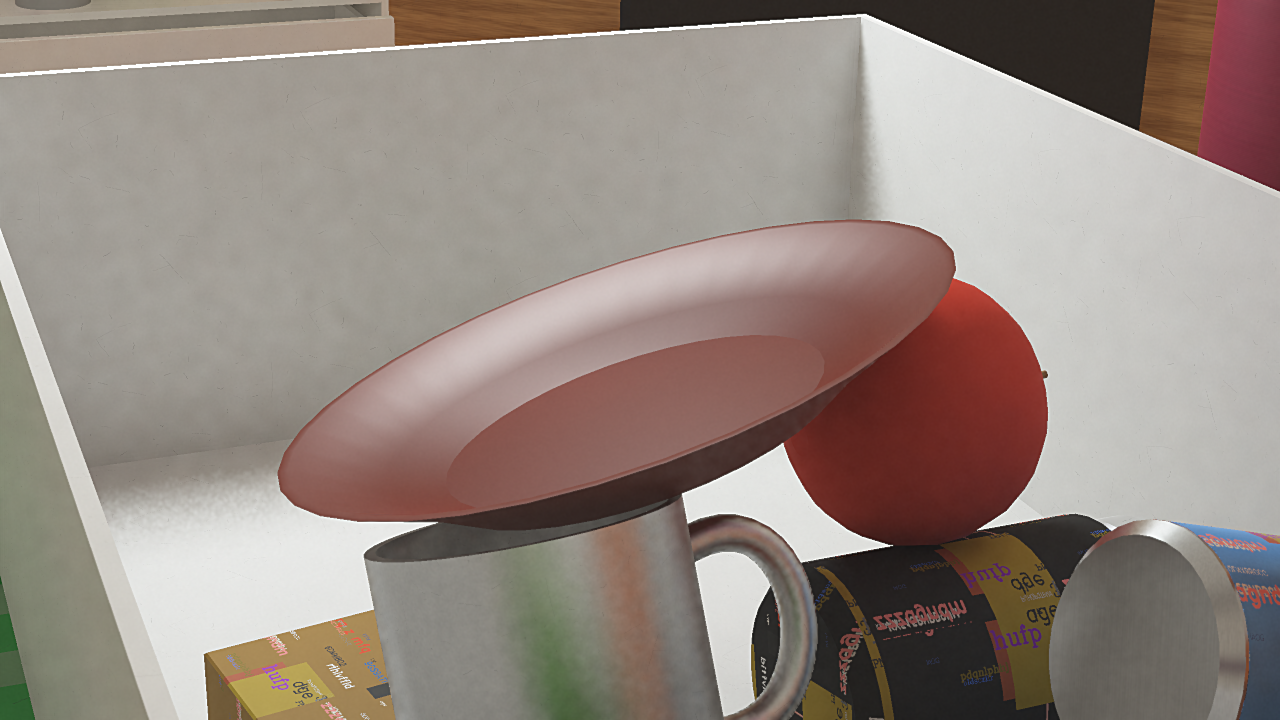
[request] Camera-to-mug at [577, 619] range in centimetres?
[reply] 45.7
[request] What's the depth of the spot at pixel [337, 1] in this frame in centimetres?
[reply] 221.0
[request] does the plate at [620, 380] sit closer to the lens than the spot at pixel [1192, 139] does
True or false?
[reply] True.
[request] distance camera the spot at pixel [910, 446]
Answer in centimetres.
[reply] 55.8
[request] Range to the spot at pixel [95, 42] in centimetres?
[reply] 205.7
